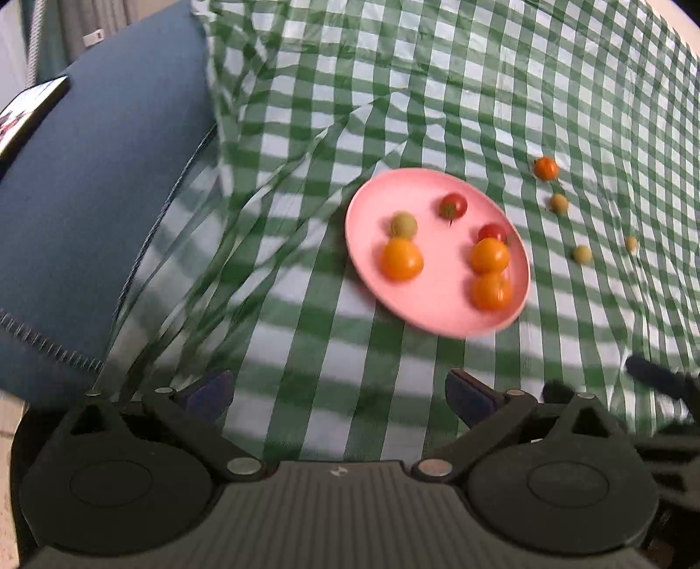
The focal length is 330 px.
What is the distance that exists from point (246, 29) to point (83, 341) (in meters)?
0.415

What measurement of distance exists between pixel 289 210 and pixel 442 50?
39.2cm

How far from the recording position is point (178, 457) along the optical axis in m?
0.057

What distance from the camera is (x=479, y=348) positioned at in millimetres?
276

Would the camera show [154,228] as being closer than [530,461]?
No

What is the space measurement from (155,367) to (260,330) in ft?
0.293

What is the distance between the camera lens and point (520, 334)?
0.939ft

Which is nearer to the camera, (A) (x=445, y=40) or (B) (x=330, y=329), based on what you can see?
(B) (x=330, y=329)

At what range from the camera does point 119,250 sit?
0.200 m

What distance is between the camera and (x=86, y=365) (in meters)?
0.160

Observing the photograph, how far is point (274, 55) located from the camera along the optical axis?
0.374 meters

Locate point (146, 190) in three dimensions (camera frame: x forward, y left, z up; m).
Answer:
(0.225, 0.161, 0.084)

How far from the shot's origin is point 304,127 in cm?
37.5

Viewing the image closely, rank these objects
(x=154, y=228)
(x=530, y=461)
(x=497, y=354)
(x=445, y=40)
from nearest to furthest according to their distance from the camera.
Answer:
(x=530, y=461)
(x=154, y=228)
(x=497, y=354)
(x=445, y=40)

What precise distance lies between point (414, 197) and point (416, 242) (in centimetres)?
5.8

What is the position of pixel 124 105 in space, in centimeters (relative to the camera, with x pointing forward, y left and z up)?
(18.2, 17.1, 14.7)

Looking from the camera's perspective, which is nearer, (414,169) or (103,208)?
(103,208)

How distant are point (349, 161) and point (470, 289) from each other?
7.95 inches

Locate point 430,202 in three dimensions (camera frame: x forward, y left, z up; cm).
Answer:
(34.2, -10.0, 9.9)

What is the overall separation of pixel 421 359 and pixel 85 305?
0.855 feet

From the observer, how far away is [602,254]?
364 millimetres

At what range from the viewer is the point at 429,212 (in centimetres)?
33.7

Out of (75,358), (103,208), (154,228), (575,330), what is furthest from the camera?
(575,330)
